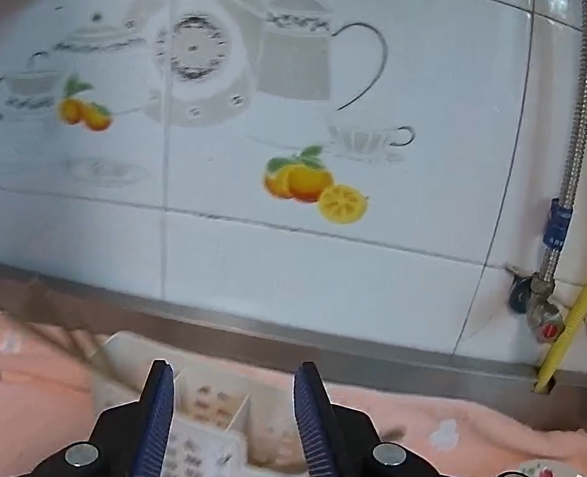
(1) Does pixel (411, 16) appear deeper in the image than pixel (149, 425)? Reply YES or NO.
Solution: YES
(2) Does pixel (208, 473) appear deeper in the image than pixel (484, 170)? Reply YES or NO.
Solution: NO
(3) Does pixel (176, 453) appear deeper in the image than pixel (546, 209)? Reply YES or NO.
Solution: NO
(4) I want to know how far pixel (461, 234) is from the camera. (in m)
Solution: Approx. 0.399 meters
